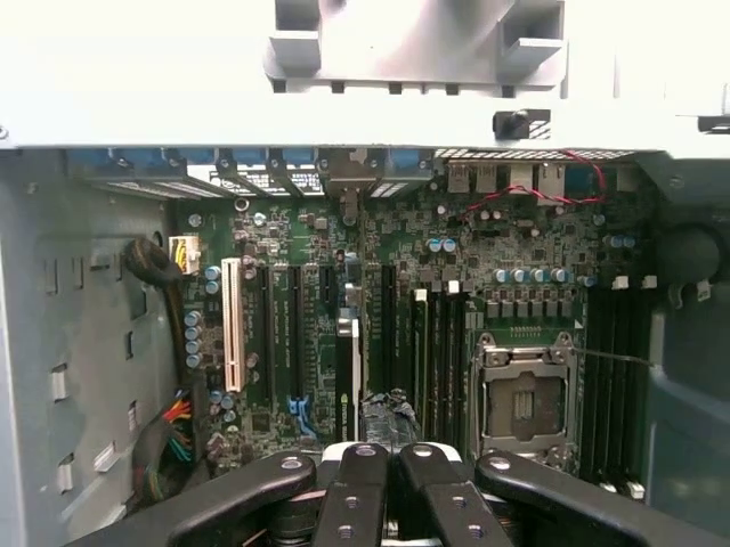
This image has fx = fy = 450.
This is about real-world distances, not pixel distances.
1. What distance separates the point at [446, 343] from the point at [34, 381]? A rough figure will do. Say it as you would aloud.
Twenty-three centimetres
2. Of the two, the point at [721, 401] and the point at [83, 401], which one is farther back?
The point at [721, 401]
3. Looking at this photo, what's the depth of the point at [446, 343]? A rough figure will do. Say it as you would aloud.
Thirty-one centimetres
